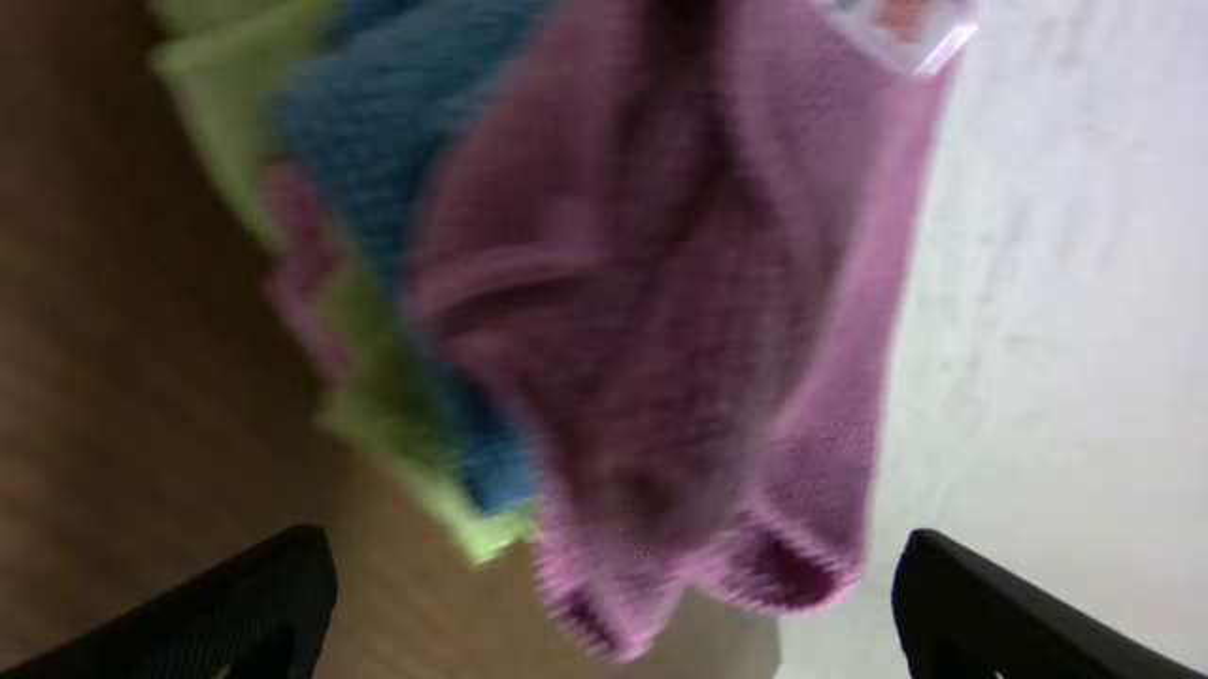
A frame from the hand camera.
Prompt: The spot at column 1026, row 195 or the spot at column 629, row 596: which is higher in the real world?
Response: spot at column 1026, row 195

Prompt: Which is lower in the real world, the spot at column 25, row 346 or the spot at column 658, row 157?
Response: spot at column 25, row 346

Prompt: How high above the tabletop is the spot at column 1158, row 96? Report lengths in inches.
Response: 7.1

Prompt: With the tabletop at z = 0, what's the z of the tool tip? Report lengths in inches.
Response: 5.1

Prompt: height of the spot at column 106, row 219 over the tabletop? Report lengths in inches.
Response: 0.0

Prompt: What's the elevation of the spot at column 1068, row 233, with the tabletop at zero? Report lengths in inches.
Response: 6.7

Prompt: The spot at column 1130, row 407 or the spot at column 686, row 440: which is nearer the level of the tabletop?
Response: spot at column 686, row 440

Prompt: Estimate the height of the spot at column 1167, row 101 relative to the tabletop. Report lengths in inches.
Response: 7.3

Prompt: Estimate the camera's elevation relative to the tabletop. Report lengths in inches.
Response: 6.6

